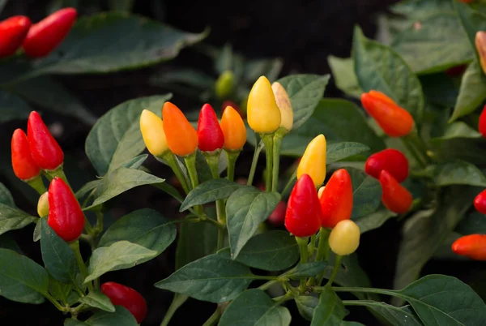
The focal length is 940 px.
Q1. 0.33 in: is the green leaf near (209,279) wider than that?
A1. yes

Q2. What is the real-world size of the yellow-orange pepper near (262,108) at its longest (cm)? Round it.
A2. Estimated 2 cm.

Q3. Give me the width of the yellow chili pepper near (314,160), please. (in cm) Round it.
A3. Roughly 1 cm.

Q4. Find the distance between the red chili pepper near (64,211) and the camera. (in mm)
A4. Its depth is about 376 mm.

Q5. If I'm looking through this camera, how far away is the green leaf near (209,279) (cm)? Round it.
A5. Roughly 37 cm.

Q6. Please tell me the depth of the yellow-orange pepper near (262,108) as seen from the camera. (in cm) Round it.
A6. It's about 38 cm away.

